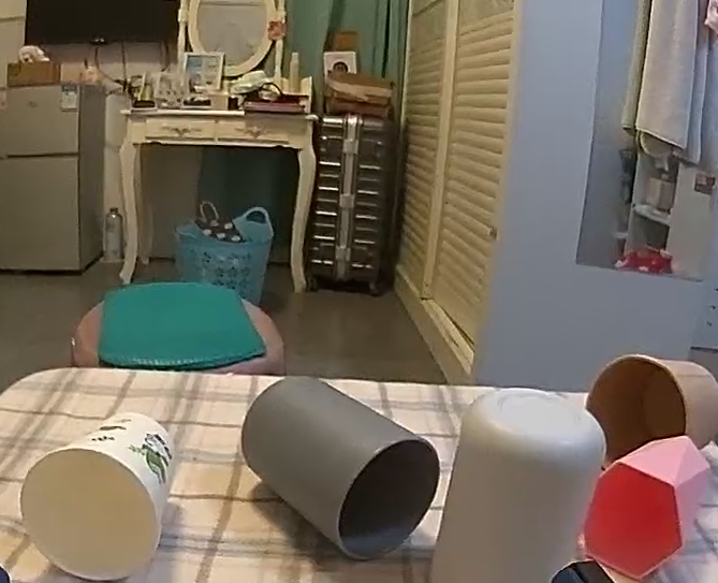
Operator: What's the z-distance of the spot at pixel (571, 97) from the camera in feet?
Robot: 4.7 feet
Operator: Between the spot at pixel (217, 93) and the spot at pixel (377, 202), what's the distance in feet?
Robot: 2.6 feet
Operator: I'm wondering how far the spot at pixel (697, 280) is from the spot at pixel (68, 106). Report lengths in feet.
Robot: 7.7 feet
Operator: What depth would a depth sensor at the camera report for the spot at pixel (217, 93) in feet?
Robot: 8.5 feet
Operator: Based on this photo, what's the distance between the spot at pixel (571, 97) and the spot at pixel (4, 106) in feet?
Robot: 7.1 feet
